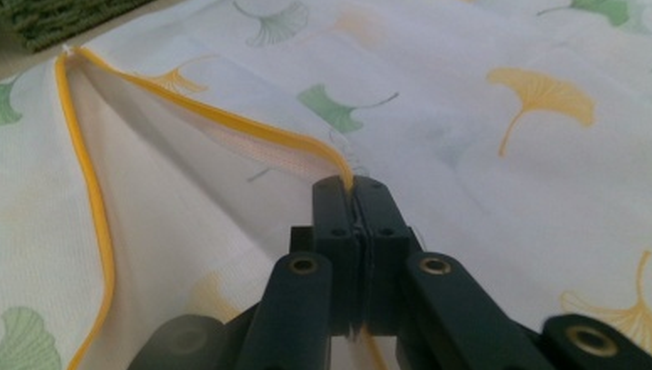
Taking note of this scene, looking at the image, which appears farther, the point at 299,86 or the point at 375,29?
the point at 375,29

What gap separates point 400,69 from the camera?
0.752 ft

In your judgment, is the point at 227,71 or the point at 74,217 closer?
the point at 74,217

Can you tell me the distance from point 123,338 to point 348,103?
16.2 centimetres

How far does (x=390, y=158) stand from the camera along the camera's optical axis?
0.634ft

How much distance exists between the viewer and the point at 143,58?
9.49 inches

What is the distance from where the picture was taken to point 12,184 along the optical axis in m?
0.19

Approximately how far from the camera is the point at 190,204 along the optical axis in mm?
179

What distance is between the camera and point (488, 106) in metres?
0.21

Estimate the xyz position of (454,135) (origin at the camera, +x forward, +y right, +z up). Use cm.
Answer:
(20.1, 7.0, 2.7)

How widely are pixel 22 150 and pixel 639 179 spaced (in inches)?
12.80

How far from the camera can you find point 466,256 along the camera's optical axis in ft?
0.54

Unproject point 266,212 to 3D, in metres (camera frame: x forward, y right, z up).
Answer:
(0.176, -0.029, -0.013)

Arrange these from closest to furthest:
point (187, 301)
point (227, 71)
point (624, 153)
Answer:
point (187, 301) → point (624, 153) → point (227, 71)

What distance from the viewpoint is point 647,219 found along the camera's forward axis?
0.17 metres

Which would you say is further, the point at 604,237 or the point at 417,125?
the point at 417,125

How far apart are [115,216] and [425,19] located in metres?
0.23

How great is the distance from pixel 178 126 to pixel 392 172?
0.402 feet

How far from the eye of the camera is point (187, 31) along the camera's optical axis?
257 millimetres

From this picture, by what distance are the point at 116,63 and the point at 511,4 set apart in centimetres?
27.8

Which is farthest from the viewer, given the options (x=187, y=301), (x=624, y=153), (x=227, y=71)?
(x=227, y=71)

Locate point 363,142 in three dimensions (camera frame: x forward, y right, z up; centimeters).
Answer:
(20.0, 2.0, 2.3)

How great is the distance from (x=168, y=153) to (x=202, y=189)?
32 millimetres
